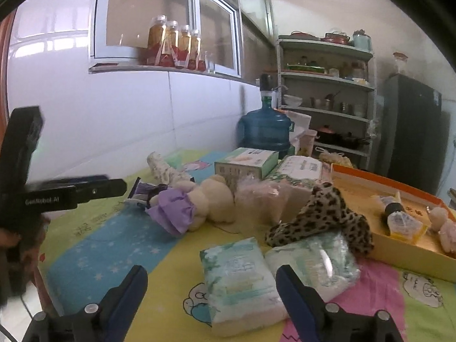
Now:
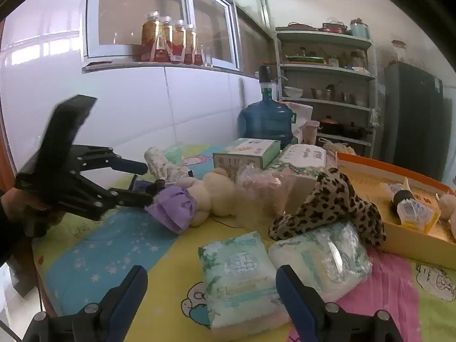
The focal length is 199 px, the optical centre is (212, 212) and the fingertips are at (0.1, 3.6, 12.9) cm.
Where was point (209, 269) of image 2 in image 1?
[210, 271]
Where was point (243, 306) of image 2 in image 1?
[242, 304]
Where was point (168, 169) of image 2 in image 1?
[170, 174]
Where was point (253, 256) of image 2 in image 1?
[251, 259]
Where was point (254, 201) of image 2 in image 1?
[252, 209]
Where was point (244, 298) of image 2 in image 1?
[242, 297]
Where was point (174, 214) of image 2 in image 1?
[174, 218]
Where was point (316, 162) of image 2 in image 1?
[312, 174]
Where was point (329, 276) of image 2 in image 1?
[320, 280]
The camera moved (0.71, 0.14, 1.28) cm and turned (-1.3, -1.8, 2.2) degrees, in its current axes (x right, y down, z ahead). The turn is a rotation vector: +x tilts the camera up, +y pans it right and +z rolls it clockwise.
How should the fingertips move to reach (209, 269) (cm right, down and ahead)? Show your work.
In image 1: (210, 271)
Lens distortion: small
Without the rotation = (210, 271) rotated by (1.3, 1.8, -2.2) degrees = (218, 266)
Disparity in x = 218 − 209 = 9 px, too small to triangulate
Estimated depth ≈ 13.8 cm
Right of the camera = (x − centre x) × depth ÷ focal length = (209 − 212) × 13.8 ÷ 199 = -0.2 cm
Down from the camera = (y − centre y) × depth ÷ focal length = (269 − 212) × 13.8 ÷ 199 = 4.0 cm
From the fingertips = (right, down, depth) − fingertips = (-0.2, 4.0, 13.8) − (0.1, 3.6, 12.9) = (-0.3, 0.4, 0.9) cm
If I closed now, would that point be between the fingertips? maybe
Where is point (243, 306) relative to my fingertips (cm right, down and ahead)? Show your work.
In image 1: (242, 304)
Lens distortion: small
Without the rotation = (242, 304) rotated by (1.3, 1.8, -2.2) degrees = (252, 298)
Disparity in x = 252 − 243 = 9 px, too small to triangulate
Estimated depth ≈ 10.9 cm
Right of the camera ≈ 1.9 cm
Down from the camera ≈ 5.6 cm
From the fingertips = (right, down, depth) − fingertips = (1.9, 5.6, 10.9) − (0.1, 3.6, 12.9) = (1.8, 2.0, -2.0) cm
If I closed now, would that point be between the fingertips? maybe
